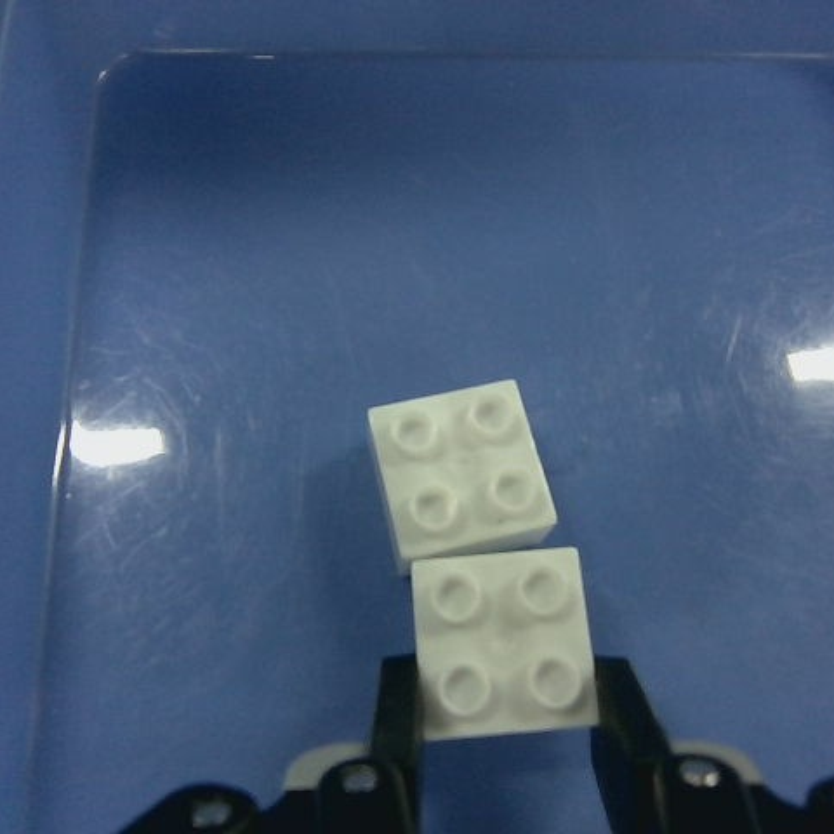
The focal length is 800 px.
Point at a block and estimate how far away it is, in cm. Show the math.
Location: (503, 633)
Endpoints: (495, 553), (511, 731)
Span in pixels = sqrt((511 - 495)^2 + (731 - 553)^2) = 179 px
Physical span ≈ 3.1 cm
Depth = focal length * physical span / span in pixels = 800 * 3.1 / 179 = 13.9 cm
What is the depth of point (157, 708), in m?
0.158
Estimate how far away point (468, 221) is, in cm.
20.4
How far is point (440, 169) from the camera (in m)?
0.209
